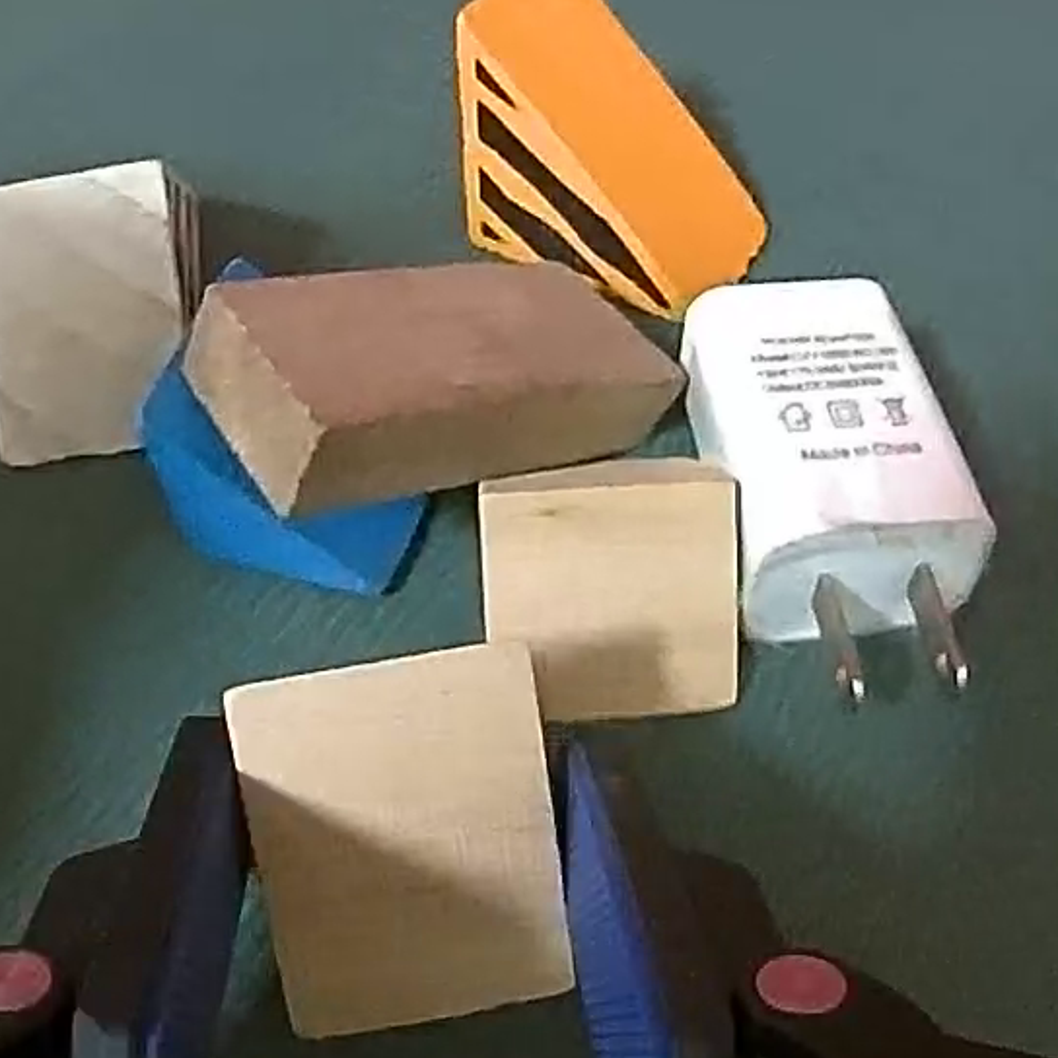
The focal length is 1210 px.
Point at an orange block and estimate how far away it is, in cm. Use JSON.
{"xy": [590, 174], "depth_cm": 16.9}
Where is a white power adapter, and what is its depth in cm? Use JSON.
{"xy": [860, 516], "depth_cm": 12.5}
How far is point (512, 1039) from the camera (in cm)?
11.2
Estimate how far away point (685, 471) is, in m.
0.14
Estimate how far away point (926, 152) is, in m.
0.20
